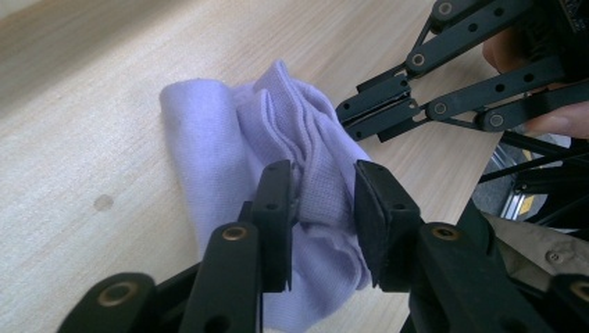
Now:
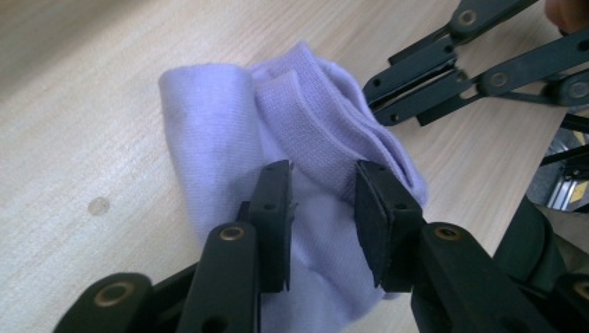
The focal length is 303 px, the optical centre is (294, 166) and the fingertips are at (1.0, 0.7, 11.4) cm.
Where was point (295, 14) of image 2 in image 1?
[279, 41]
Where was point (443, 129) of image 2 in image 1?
[402, 145]
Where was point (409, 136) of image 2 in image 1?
[373, 150]
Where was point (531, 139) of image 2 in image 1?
[473, 156]
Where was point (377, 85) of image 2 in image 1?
[346, 108]
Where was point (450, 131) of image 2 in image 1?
[408, 146]
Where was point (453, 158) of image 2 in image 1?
[410, 170]
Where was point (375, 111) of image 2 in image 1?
[345, 128]
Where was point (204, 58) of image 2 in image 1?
[199, 76]
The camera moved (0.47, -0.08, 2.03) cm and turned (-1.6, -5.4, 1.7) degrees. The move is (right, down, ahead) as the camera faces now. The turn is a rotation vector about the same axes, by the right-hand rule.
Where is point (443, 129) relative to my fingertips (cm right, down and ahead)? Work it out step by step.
Same point in image 1: (402, 145)
Lens distortion: small
Without the rotation = (402, 145) rotated by (1.6, 5.4, -1.7) degrees = (435, 132)
Disparity in x = 435 - 443 = -8 px, too small to triangulate
Depth by eye ≈ 15.5 cm
Right of the camera = (x - centre x) * depth / focal length = (443 - 294) * 15.5 / 303 = 7.6 cm
Down from the camera = (y - centre y) * depth / focal length = (129 - 166) * 15.5 / 303 = -1.9 cm
From the fingertips = (right, down, depth) - fingertips = (7.6, -1.9, 15.5) - (1.0, 0.7, 11.4) = (6.6, -2.6, 4.1) cm
If I closed now, would that point be between the fingertips? no
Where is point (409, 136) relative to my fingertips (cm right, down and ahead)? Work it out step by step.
Same point in image 1: (373, 150)
Lens distortion: small
Without the rotation = (373, 150) rotated by (1.6, 5.4, -1.7) degrees = (404, 138)
Disparity in x = 404 - 409 = -5 px, too small to triangulate
Depth by eye ≈ 14.7 cm
Right of the camera = (x - centre x) * depth / focal length = (409 - 294) * 14.7 / 303 = 5.6 cm
Down from the camera = (y - centre y) * depth / focal length = (136 - 166) * 14.7 / 303 = -1.5 cm
From the fingertips = (right, down, depth) - fingertips = (5.6, -1.5, 14.7) - (1.0, 0.7, 11.4) = (4.6, -2.2, 3.3) cm
If I closed now, would that point be between the fingertips? no
